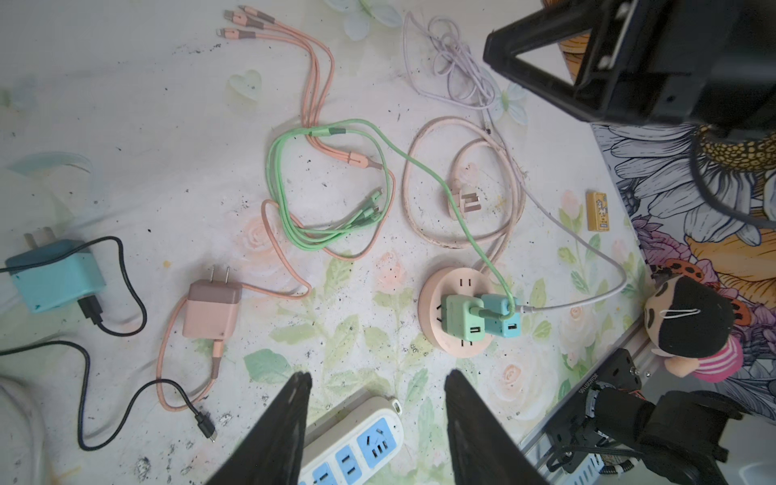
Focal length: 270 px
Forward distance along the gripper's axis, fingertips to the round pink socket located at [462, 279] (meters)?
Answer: Close to 0.212m.
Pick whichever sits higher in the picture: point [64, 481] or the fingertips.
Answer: In the picture, the fingertips appear higher than point [64, 481].
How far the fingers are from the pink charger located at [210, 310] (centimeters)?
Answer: 21.5cm away.
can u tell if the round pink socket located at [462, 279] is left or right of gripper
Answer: Easy: right.
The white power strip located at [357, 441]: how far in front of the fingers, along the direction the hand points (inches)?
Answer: Approximately 3.8in.
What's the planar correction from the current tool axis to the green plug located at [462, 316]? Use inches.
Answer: Go 3.5in right and 4.3in down.
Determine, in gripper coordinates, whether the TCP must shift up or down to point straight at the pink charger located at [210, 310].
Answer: Shift down.
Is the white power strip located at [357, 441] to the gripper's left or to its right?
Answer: The answer is left.
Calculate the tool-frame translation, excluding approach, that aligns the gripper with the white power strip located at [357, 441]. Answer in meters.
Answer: Go 0.019m left and 0.211m down.
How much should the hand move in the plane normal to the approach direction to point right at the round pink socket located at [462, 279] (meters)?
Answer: Shift 0.106m right and 0.108m down.
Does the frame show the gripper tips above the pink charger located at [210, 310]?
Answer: No.
